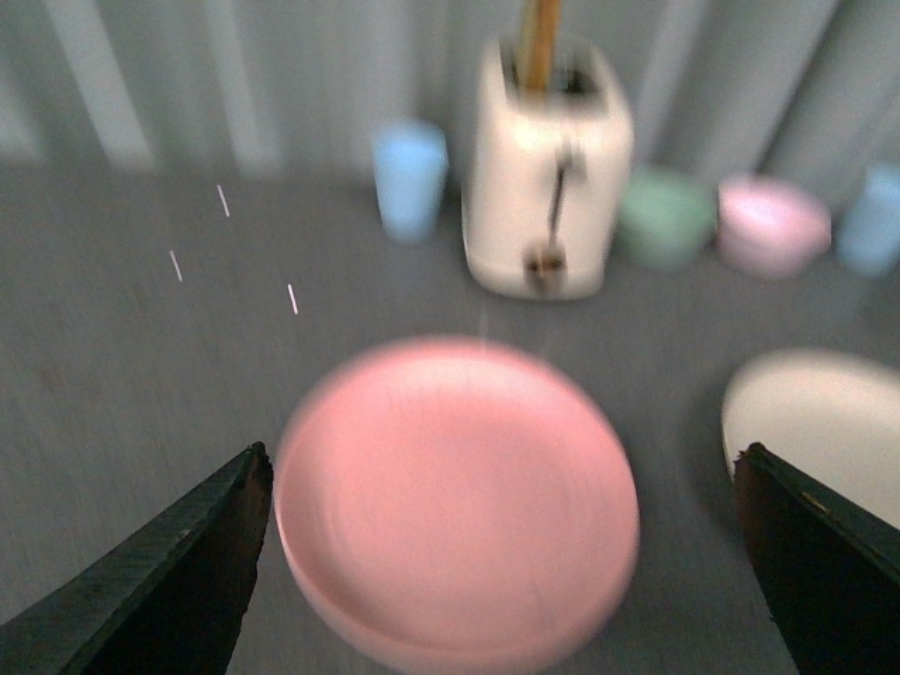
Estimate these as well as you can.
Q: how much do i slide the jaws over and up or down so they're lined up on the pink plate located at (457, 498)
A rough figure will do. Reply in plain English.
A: Relative to where the gripper currently aims, the pink plate located at (457, 498) lies 0.00 m left and 0.20 m down.
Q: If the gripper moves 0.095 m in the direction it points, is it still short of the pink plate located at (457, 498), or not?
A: yes
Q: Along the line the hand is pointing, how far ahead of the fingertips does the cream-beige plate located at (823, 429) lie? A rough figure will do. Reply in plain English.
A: Moving straight along its axis, the tool tip reaches the level of the cream-beige plate located at (823, 429) after 0.27 m.
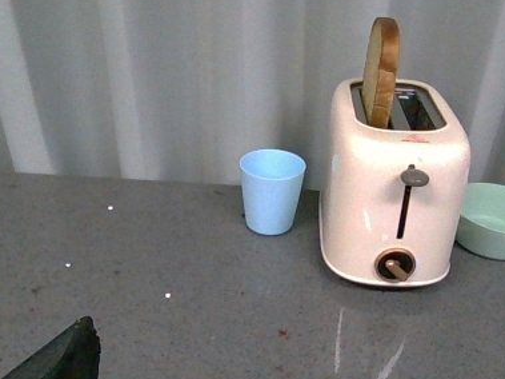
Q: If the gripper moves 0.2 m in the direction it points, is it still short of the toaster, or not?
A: yes
